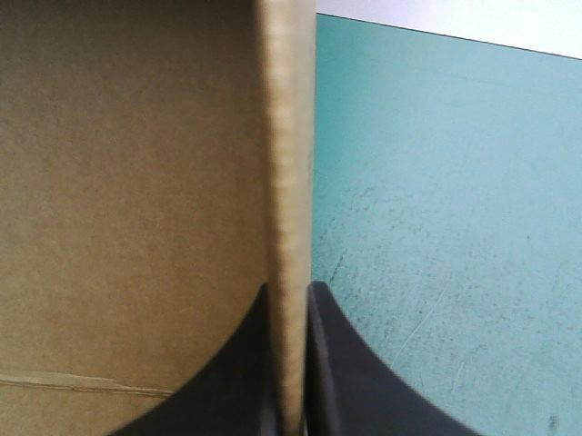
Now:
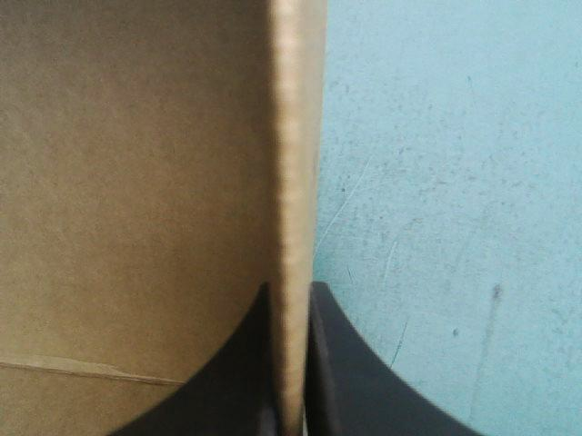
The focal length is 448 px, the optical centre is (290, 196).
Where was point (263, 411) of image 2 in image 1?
on the gripper
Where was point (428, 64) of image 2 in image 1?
[494, 223]
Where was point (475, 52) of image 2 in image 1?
[533, 218]
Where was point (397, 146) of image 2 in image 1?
[467, 283]
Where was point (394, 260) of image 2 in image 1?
[460, 378]
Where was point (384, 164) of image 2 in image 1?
[455, 296]
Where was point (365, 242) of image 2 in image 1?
[436, 359]
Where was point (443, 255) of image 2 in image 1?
[504, 381]
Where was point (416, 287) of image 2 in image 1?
[479, 405]
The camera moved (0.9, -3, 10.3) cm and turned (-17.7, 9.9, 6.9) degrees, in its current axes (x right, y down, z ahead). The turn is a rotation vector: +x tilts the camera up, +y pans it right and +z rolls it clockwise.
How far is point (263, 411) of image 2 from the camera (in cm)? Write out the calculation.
In image 1: it moves with the camera, so can't triangulate
Depth: about 6.6 cm
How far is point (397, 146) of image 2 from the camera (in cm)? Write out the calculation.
In image 1: (467, 283)
Lens distortion: small
Corrected for the turn = (467, 283) rotated by (17.7, -9.9, -6.9) degrees = (382, 126)
Shift in y = 126 - 146 = -20 px
Pixels from centre = 126 - 196 = -70 px
Depth = (focal length * move down - pixels from centre * move ahead) / shift = (448 * (-3) - (-70) * 10.3) / (-20) = (-1344 - (-721)) / (-20) = -623 / (-20) = 31.1 cm
